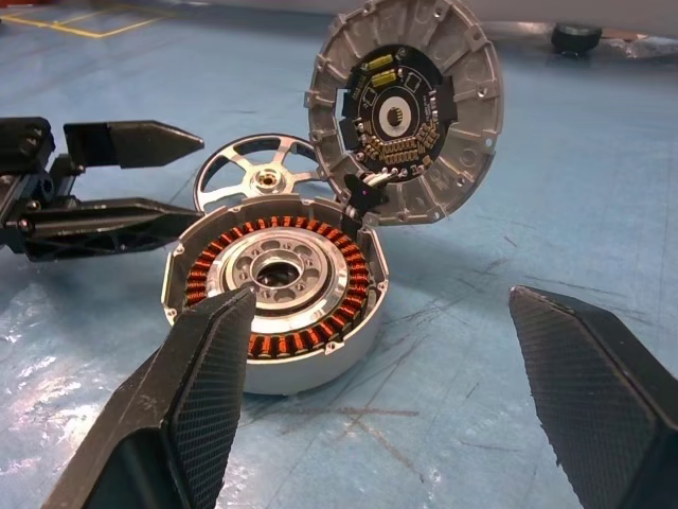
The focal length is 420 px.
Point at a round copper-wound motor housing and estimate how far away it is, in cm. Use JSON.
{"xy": [302, 347], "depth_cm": 15.5}
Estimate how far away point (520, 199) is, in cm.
27.2
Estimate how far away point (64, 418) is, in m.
0.165
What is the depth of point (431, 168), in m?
0.166
